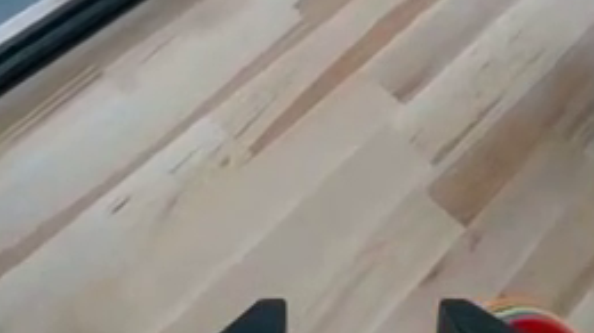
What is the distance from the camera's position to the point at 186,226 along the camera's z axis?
460 mm

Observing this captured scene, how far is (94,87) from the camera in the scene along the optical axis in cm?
49.4

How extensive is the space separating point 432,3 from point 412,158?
0.146 metres

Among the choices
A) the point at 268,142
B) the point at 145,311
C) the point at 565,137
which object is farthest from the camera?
the point at 565,137

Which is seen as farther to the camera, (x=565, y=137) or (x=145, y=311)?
(x=565, y=137)

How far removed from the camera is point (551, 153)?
544 mm

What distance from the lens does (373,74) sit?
1.791 ft

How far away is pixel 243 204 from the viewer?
475 millimetres

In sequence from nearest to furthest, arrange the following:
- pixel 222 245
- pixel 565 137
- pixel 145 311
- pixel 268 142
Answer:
pixel 145 311, pixel 222 245, pixel 268 142, pixel 565 137

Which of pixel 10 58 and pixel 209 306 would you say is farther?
pixel 10 58

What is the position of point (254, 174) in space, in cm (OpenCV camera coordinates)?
(-2.8, 0.6, 48.7)

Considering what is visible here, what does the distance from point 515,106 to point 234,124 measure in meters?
0.215

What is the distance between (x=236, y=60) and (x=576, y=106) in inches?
10.39

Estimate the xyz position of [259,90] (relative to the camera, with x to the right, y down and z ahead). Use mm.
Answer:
(-26, -53, 519)

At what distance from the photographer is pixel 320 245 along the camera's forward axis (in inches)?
18.61

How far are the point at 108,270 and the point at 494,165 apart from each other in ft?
0.907

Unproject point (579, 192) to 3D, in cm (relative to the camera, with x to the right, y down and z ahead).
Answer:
(20.5, 1.9, 53.3)

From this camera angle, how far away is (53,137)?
0.471 m

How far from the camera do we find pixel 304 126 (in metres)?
0.512

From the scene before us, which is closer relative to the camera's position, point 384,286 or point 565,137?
point 384,286

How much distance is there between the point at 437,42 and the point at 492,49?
0.046 meters

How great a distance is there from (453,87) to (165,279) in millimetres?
259

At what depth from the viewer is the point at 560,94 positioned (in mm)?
574
